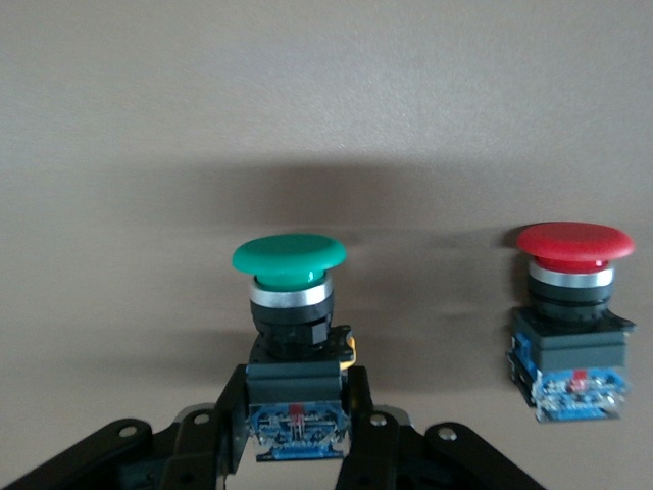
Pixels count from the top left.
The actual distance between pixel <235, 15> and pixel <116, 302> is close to 0.144 m.
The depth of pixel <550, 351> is 0.155 m.
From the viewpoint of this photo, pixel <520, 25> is 0.156 m away.
